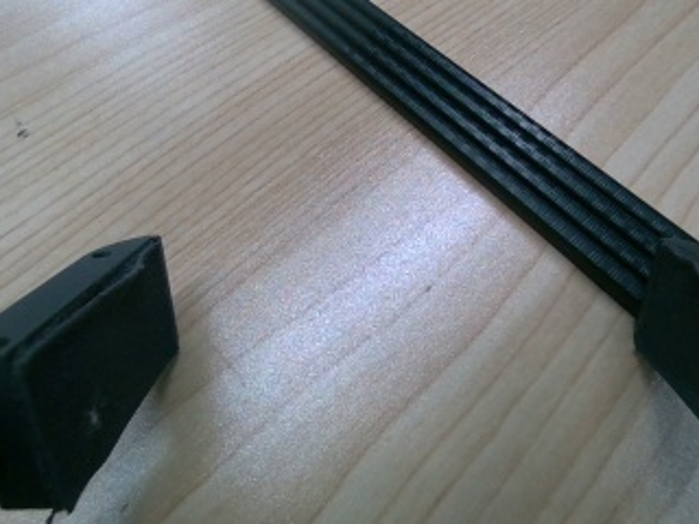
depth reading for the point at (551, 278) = 97 mm.
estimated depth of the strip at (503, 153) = 106 mm.
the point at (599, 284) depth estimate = 96 mm.
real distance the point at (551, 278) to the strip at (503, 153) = 30 mm.
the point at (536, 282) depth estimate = 97 mm.
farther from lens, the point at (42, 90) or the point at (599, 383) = The point at (42, 90).
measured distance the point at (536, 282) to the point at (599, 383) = 23 mm.
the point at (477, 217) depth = 104 mm.
